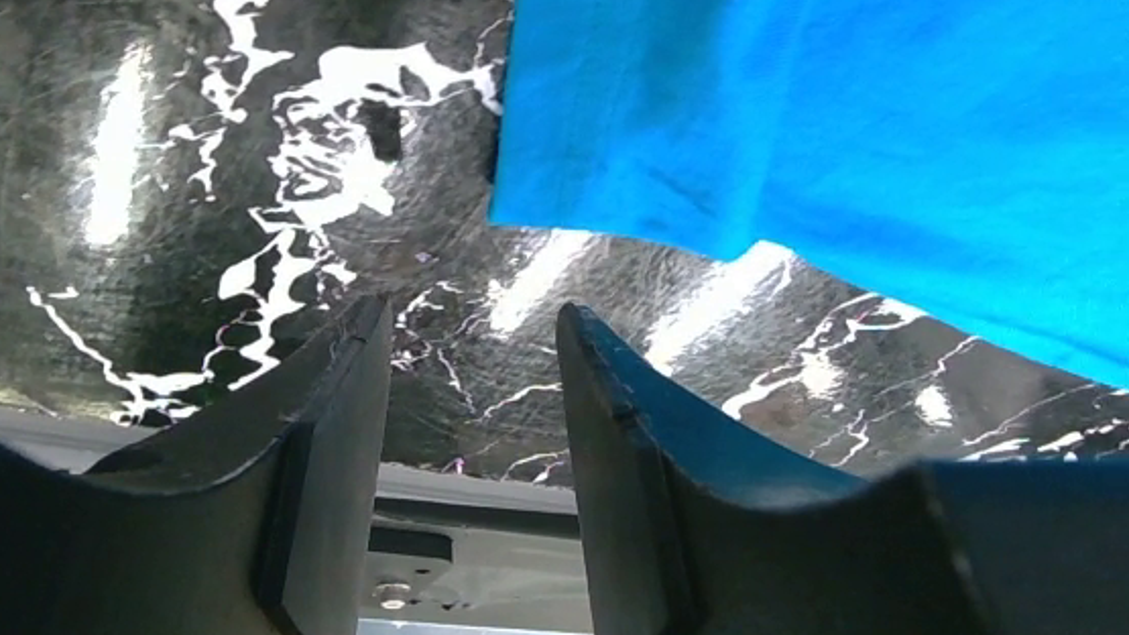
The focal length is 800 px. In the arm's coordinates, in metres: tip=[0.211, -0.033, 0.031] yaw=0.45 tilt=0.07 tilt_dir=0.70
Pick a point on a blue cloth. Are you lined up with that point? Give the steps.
Blue cloth: pixel (822, 23)
Going straight down, the gripper lands at: (469, 220)
Error right in the picture ≈ 0.055 m
Error up in the picture ≈ 0.054 m
Picture right, in the arm's axes = (cos(yaw), sin(yaw)) = (cos(0.45), sin(0.45)) = (0.900, 0.435)
Picture up, in the arm's axes = (-sin(yaw), cos(yaw)) = (-0.435, 0.900)
Move = error right · picture right + error up · picture up = 0.055 · (0.900, 0.435) + 0.054 · (-0.435, 0.900) = (0.026, 0.073) m
Goal = tip + move = (0.211, -0.033) + (0.026, 0.073) = (0.237, 0.040) m
Distance to move = √(0.026² + 0.073²) = 0.077 m
Lined up (within 0.02 m)? 0.077 ≥ 0.02, so no
